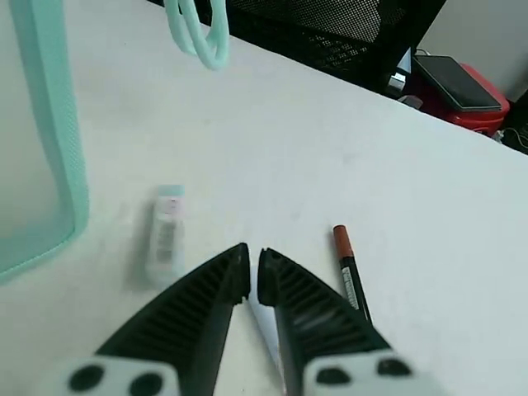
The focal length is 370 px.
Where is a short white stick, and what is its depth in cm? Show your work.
Location: (167, 234)
Edge pixels: (149, 237), (182, 237)
Size in the image = 182 − 149 = 33 px
Physical size ≈ 1.9 cm
Distance = focal length × physical size / size in the image = 370 × 1.9 / 33 = 21.3 cm
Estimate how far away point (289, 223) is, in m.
0.252
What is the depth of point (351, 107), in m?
0.343
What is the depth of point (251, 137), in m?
0.285
